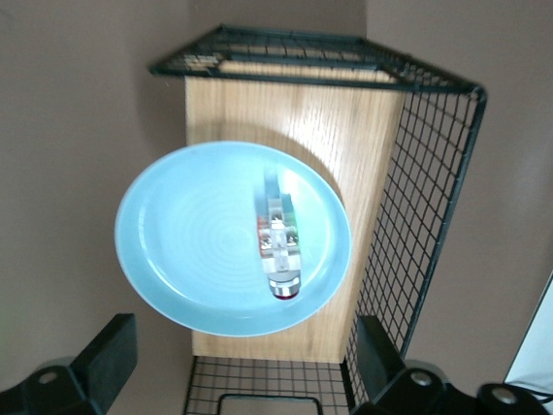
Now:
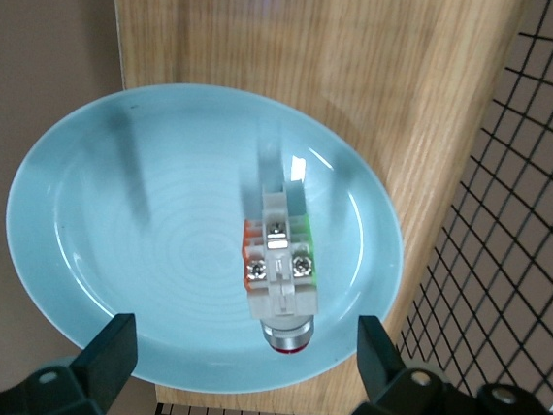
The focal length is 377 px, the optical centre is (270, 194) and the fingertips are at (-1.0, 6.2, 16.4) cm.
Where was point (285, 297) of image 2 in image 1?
[283, 258]
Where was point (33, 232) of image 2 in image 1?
[128, 230]
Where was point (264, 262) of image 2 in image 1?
[270, 238]
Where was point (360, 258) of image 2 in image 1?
[328, 240]
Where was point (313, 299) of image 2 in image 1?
[299, 259]
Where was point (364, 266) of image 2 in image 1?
[331, 245]
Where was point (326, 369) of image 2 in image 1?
[312, 315]
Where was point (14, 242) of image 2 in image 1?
[118, 236]
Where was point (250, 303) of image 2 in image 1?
[262, 265]
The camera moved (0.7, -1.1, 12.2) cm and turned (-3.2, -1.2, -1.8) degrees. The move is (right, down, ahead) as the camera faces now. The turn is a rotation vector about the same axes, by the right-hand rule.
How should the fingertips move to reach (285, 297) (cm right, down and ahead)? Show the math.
Match in image 1: (283, 258)
Lens distortion: small
With the camera's turn undone = (283, 258) rotated by (3.2, 1.2, 1.8) degrees = (289, 237)
Parallax in y = 237 - 297 = -60 px
Pixels from centre = 237 - 194 = 43 px
Depth = (focal length · move down - pixels from centre · move ahead) / parallax = (377 · (-1.1) - 43 · 12.2) / (-60) = (-414.7 - 524.6) / (-60) = -939.3 / (-60) = 15.7 cm
Right of the camera = (x - centre x) · depth / focal length = (285 - 270) · 15.7 / 377 = 0.6 cm
Down from the camera = (y - centre y) · depth / focal length = (297 - 194) · 15.7 / 377 = 4.3 cm
Offset = (right, down, depth) - fingertips = (0.6, 4.3, 15.7) - (-1.0, 6.2, 16.4) = (1.6, -1.9, -0.7) cm
Between the fingers? no
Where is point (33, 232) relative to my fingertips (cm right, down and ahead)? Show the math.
Match in image 1: (128, 230)
Lens distortion: small
With the camera's turn undone = (128, 230) rotated by (3.2, 1.2, 1.8) degrees = (137, 204)
Parallax in x = 137 - 33 = 104 px
Pixels from centre = 137 - 270 = -133 px
Depth = (focal length · move right - pixels from centre · move ahead) / parallax = (377 · 0.7 - (-133) · 12.2) / 104 = (263.9 - (-1622.6)) / 104 = 1886.5 / 104 = 18.1 cm
Right of the camera = (x - centre x) · depth / focal length = (33 - 270) · 18.1 / 377 = -11.4 cm
Down from the camera = (y - centre y) · depth / focal length = (232 - 194) · 18.1 / 377 = 1.8 cm
Offset = (right, down, depth) - fingertips = (-11.4, 1.8, 18.1) - (-1.0, 6.2, 16.4) = (-10.4, -4.4, 1.7) cm
Between the fingers? no
